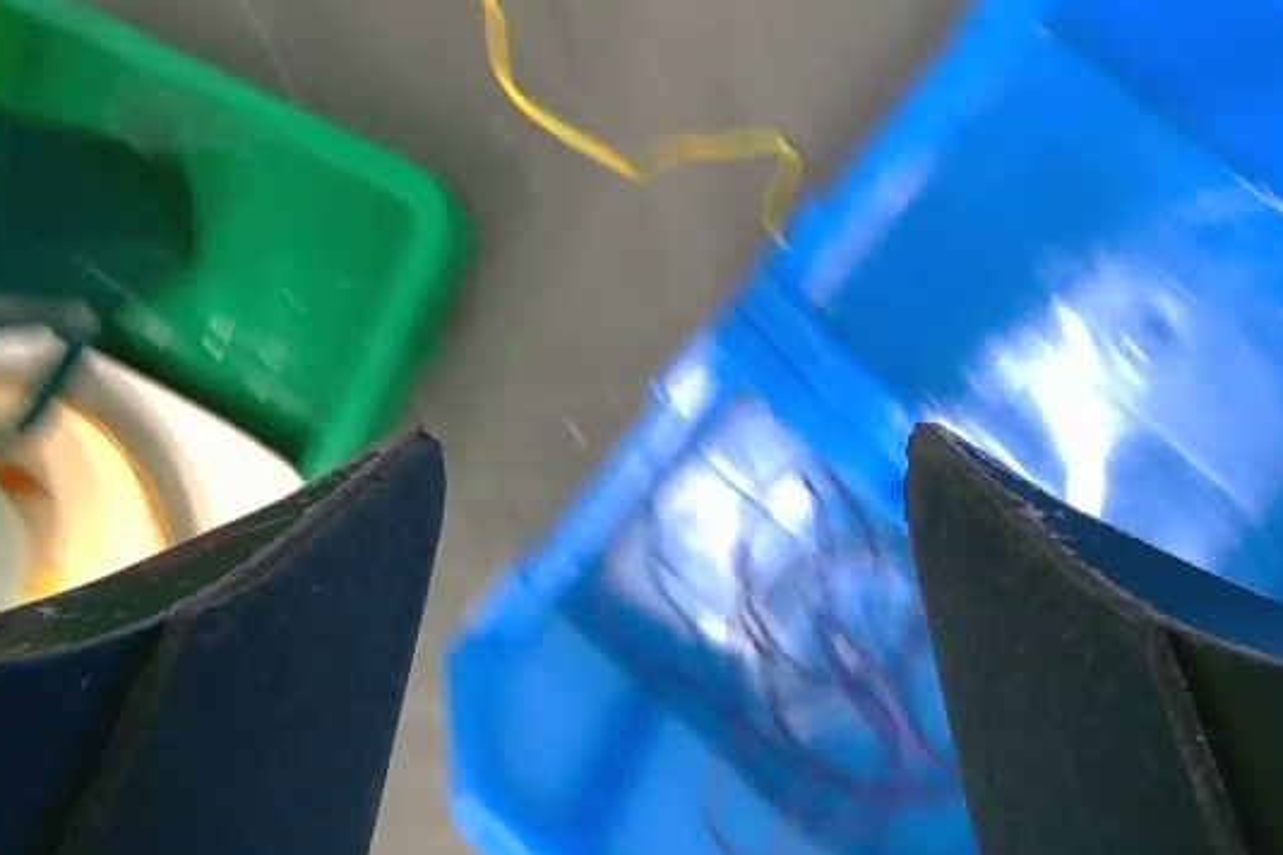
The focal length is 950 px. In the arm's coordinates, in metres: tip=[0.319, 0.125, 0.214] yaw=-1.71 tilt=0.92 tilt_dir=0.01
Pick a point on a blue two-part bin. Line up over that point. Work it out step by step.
Blue two-part bin: at (1142, 246)
Where the gripper would land: (753, 402)
Error right in the image: about 0.123 m
Error up in the image: about 0.050 m
Image right, in the arm's axes = (cos(yaw), sin(yaw)) = (cos(-1.71), sin(-1.71)) = (-0.139, -0.990)
Image up, in the arm's axes = (-sin(yaw), cos(yaw)) = (0.990, -0.139)
Move = error right * image right + error up * image up = 0.123 * (-0.139, -0.990) + 0.050 * (0.990, -0.139) = (0.032, -0.129) m
New position = tip + move = (0.319, 0.125) + (0.032, -0.129) = (0.351, -0.004) m
Distance to move = sqrt(0.032^2 + (-0.129)^2) = 0.133 m
Lined up already (within 0.02 m)? 0.133 >= 0.02, so no
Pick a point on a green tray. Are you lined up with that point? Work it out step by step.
Green tray: at (299, 330)
Where the gripper would land: (753, 402)
Error right in the image: about -0.193 m
Error up in the image: about 0.019 m
Image right, in the arm's axes = (cos(yaw), sin(yaw)) = (cos(-1.71), sin(-1.71)) = (-0.139, -0.990)
Image up, in the arm's axes = (-sin(yaw), cos(yaw)) = (0.990, -0.139)
Move = error right * image right + error up * image up = -0.193 * (-0.139, -0.990) + 0.019 * (0.990, -0.139) = (0.046, 0.188) m
New position = tip + move = (0.319, 0.125) + (0.046, 0.188) = (0.365, 0.313) m
Distance to move = sqrt(0.046^2 + 0.188^2) = 0.194 m
Lined up (within 0.02 m)? 0.194 >= 0.02, so no
